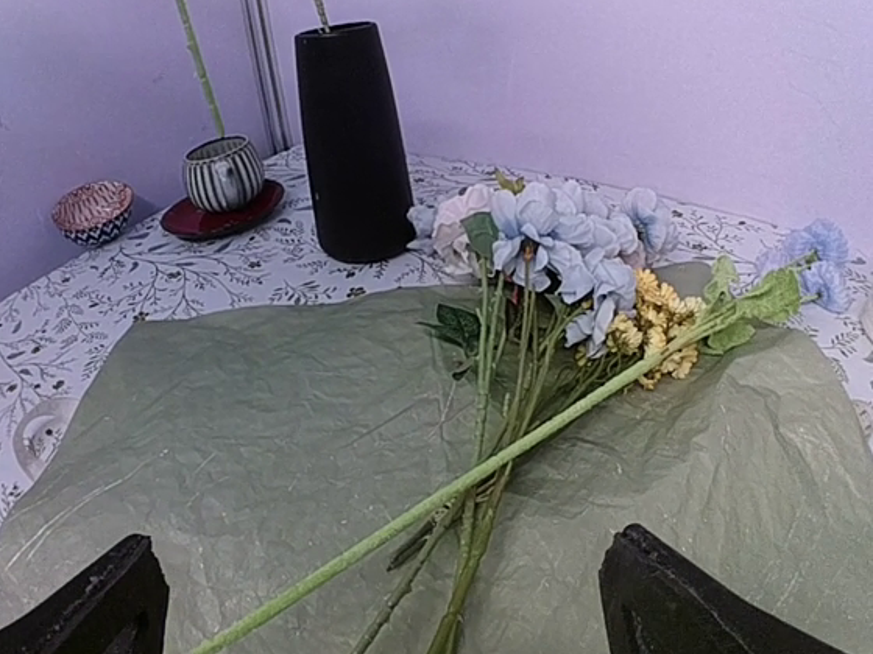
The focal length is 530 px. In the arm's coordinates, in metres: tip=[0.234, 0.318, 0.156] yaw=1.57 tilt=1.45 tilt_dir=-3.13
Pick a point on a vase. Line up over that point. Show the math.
Vase: at (354, 150)
Going straight down, the gripper lands: below the picture
Error right in the picture ≈ -0.020 m
Error up in the picture ≈ 0.385 m
Picture right, in the arm's axes = (cos(yaw), sin(yaw)) = (cos(1.57), sin(1.57)) = (0.001, 1.000)
Picture up, in the arm's axes = (-sin(yaw), cos(yaw)) = (-1.000, 0.001)
Move = error right * picture right + error up * picture up = -0.020 * (0.001, 1.000) + 0.385 * (-1.000, 0.001) = (-0.385, -0.020) m
Target = tip + move = (0.234, 0.318) + (-0.385, -0.020) = (-0.151, 0.298) m
Length of the move = sqrt((-0.385)^2 + (-0.020)^2) = 0.386 m
Lined up already (within 0.02 m)? 0.386 >= 0.02, so no
